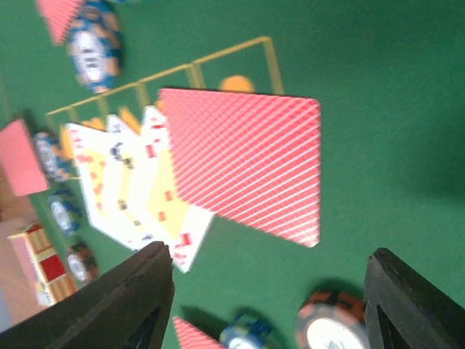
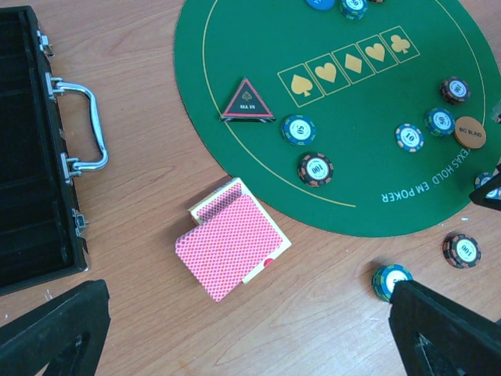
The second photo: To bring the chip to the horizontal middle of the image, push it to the left.
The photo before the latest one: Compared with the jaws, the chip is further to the right in the image.
